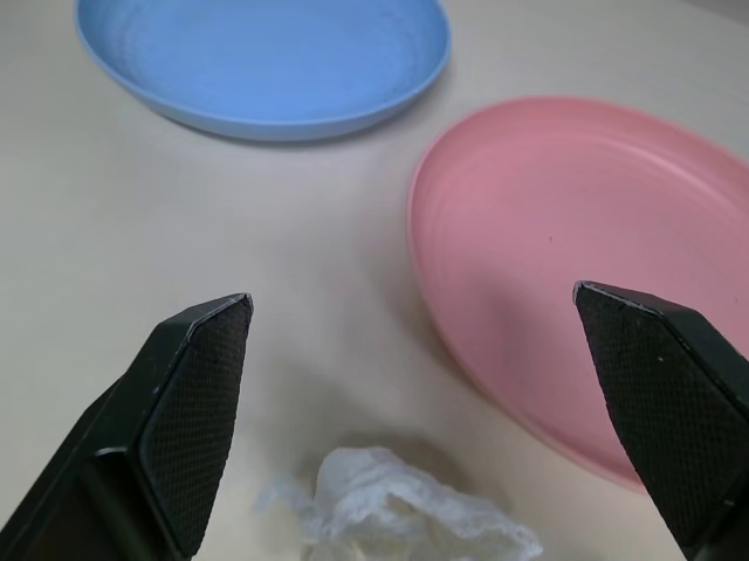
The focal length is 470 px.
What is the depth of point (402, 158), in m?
0.23
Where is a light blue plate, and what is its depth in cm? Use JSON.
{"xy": [242, 69], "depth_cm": 25.0}
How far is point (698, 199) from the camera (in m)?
0.24
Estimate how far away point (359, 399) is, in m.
0.16
